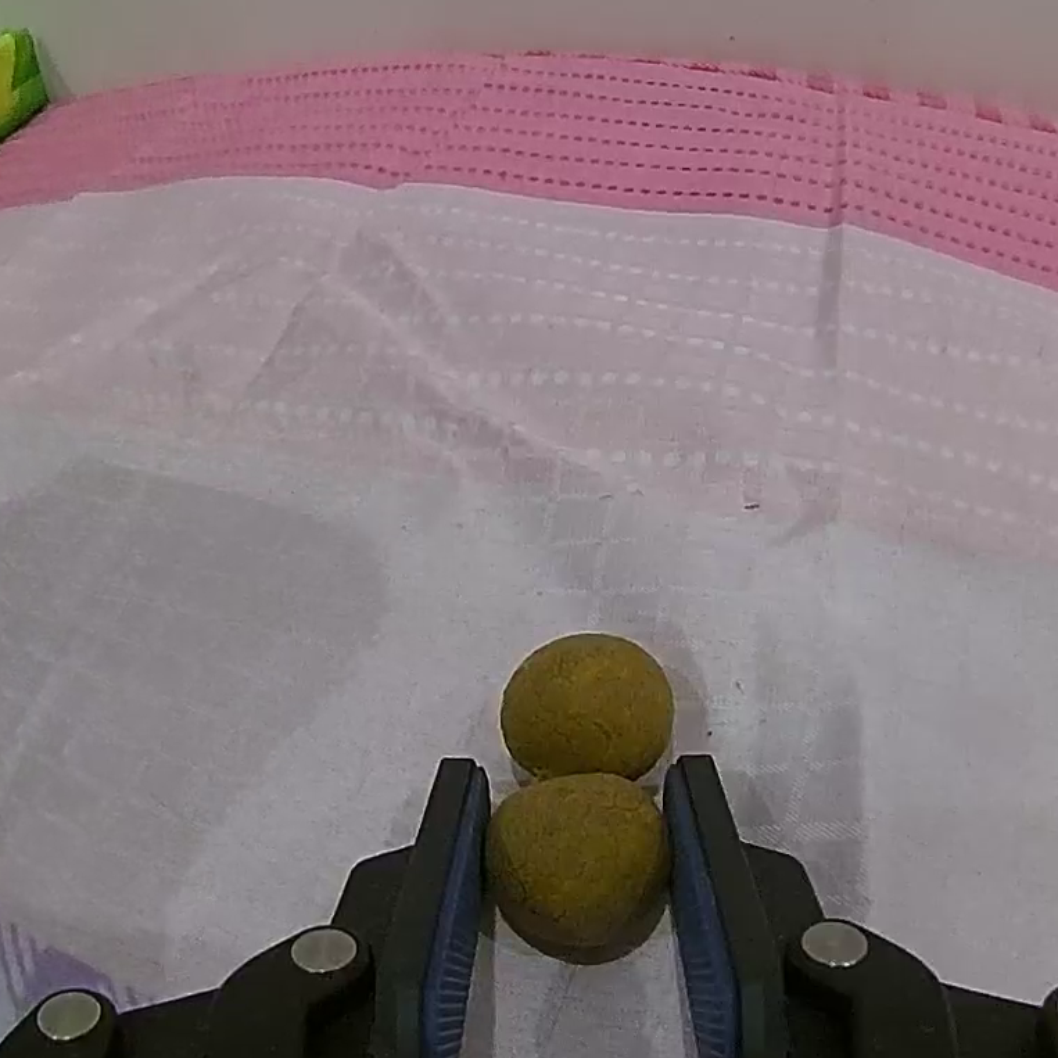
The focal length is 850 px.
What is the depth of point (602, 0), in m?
0.326
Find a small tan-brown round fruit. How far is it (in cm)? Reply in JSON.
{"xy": [581, 702], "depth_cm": 11.9}
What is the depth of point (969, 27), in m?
0.288
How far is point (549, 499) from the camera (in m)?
0.168
